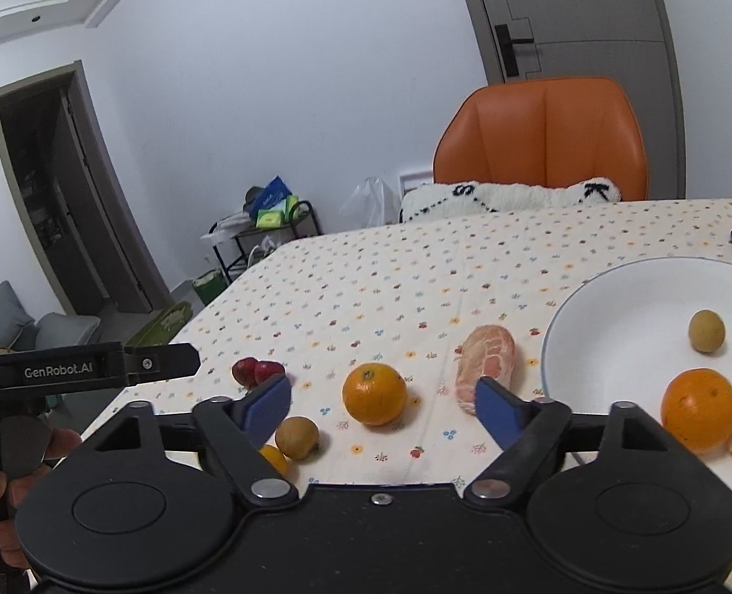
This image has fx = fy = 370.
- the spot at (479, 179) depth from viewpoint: 757 millimetres
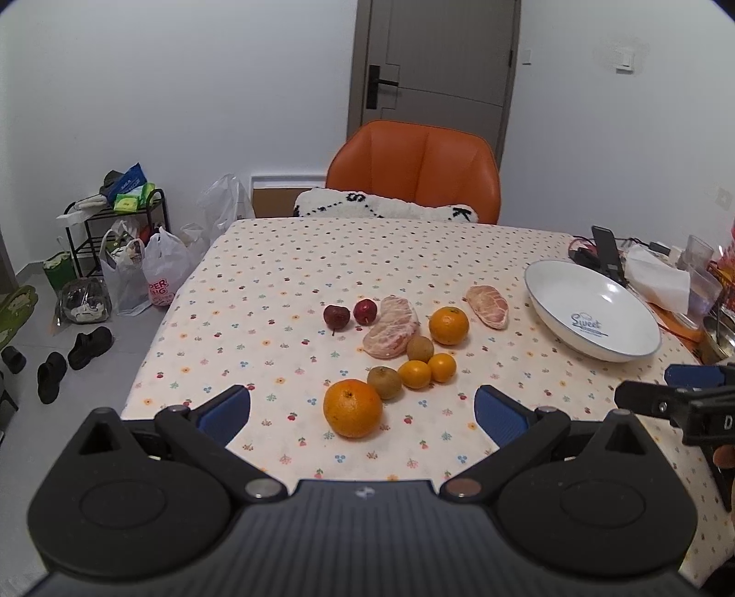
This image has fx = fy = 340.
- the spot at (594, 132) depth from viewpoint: 989 millimetres
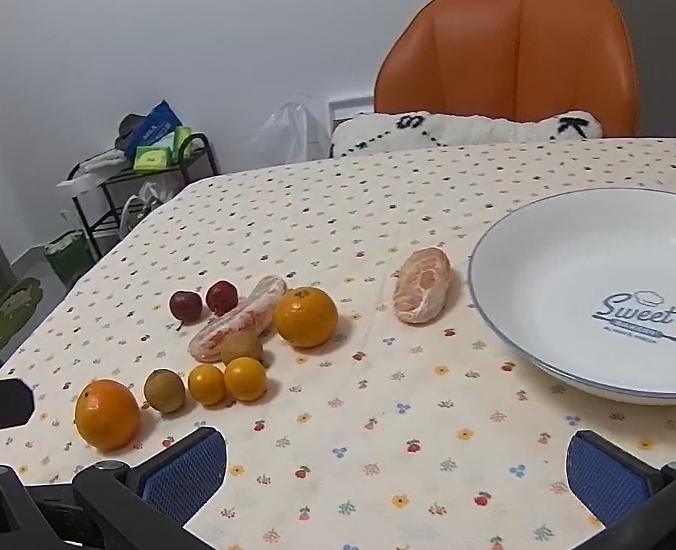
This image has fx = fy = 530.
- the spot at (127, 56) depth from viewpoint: 1884 millimetres
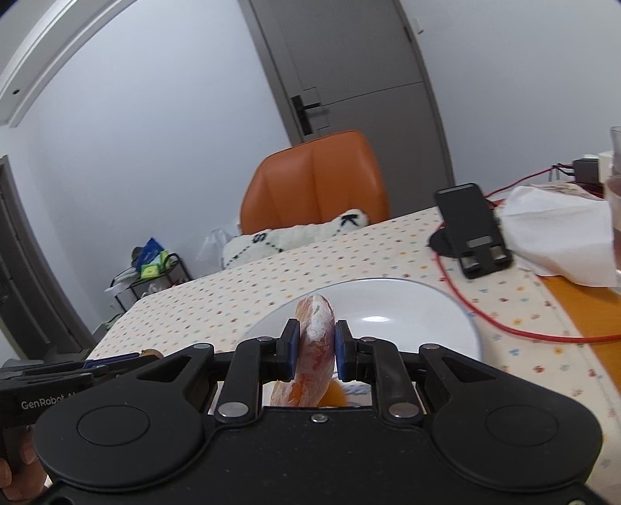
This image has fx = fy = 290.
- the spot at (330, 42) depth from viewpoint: 1303 millimetres
